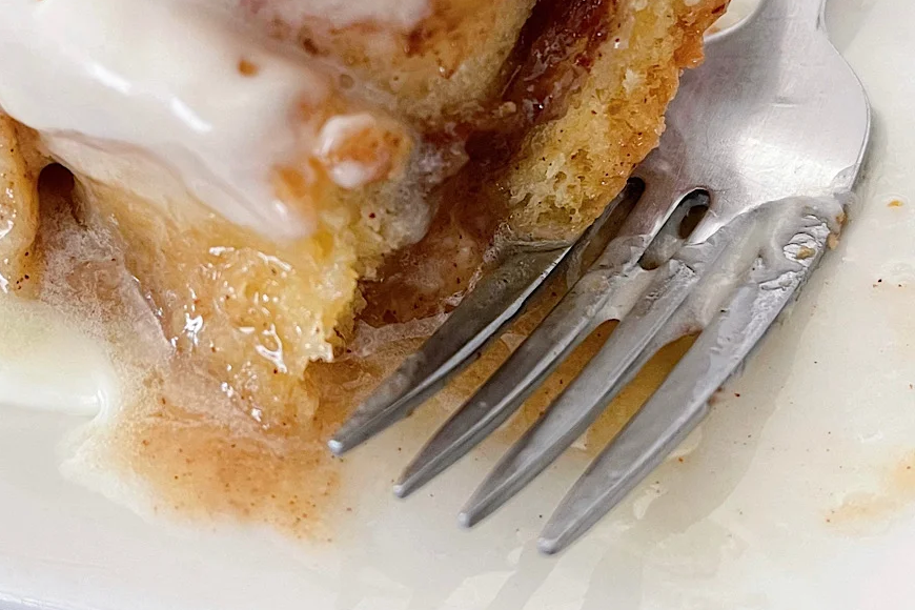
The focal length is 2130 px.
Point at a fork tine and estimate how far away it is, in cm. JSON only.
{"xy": [693, 380], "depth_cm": 20.1}
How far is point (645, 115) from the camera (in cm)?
22.0
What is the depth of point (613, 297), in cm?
21.3
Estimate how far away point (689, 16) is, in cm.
21.9
